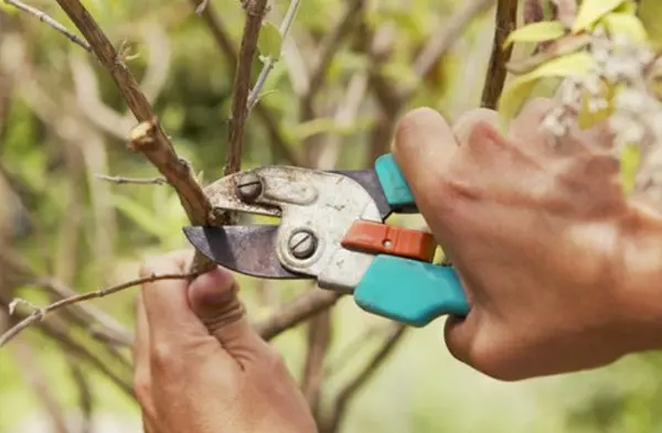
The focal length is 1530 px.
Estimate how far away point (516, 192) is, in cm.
53.6
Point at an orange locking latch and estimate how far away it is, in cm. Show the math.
Pixel: (390, 240)
Edge pixels: (345, 234), (436, 248)
Apparent size = √((436 − 345)² + (248 − 234)²) = 92 px
Physical size ≈ 3.6 cm
Distance from the camera = focal length × physical size ÷ apparent size = 1530 × 3.6 ÷ 92 = 59.9 cm
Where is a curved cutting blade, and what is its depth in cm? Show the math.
Pixel: (242, 249)
Edge pixels: (183, 230), (310, 277)
Apparent size = √((310 − 183)² + (277 − 230)²) = 135 px
Physical size ≈ 5.5 cm
Distance from the camera = focal length × physical size ÷ apparent size = 1530 × 5.5 ÷ 135 = 62.3 cm
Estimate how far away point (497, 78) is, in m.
0.644
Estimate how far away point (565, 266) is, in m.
0.526
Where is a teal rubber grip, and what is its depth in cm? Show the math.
Pixel: (410, 291)
Edge pixels: (359, 284), (466, 298)
Apparent size = √((466 − 359)² + (298 − 284)²) = 108 px
Physical size ≈ 4.1 cm
Distance from the camera = focal length × physical size ÷ apparent size = 1530 × 4.1 ÷ 108 = 58.1 cm
